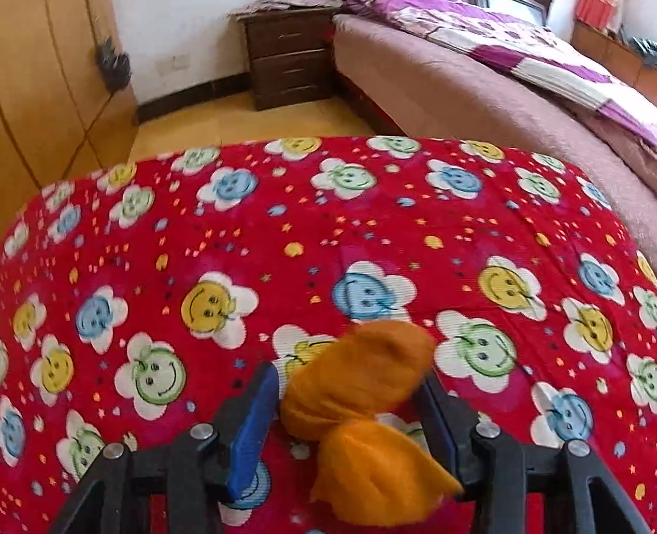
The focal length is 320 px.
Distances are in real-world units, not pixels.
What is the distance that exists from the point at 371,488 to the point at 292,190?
16.1 cm

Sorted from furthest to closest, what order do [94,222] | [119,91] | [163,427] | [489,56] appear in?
[119,91]
[489,56]
[94,222]
[163,427]

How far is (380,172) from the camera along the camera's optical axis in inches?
7.78

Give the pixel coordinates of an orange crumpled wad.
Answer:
(361, 402)

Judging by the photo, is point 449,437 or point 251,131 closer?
point 449,437

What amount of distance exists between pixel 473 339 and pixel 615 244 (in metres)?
0.155

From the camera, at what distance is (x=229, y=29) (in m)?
1.286

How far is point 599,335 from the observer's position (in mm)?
122

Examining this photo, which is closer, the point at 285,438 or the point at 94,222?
the point at 285,438

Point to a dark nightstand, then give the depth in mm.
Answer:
[286, 59], 1268 mm

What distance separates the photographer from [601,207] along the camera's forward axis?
7.30 inches

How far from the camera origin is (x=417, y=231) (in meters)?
0.166

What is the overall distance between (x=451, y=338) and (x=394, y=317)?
0.088 ft

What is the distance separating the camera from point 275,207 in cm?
17.8

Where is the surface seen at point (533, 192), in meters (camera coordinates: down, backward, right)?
(-0.056, -0.190, 0.145)

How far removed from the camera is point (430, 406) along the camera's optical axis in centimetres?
8.8

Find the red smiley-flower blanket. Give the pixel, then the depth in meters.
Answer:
[302,236], 0.165 meters

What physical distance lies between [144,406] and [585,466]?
0.158 meters

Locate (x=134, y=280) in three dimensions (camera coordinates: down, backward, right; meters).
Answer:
(0.006, -0.151, -0.106)

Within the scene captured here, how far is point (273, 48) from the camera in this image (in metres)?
1.207
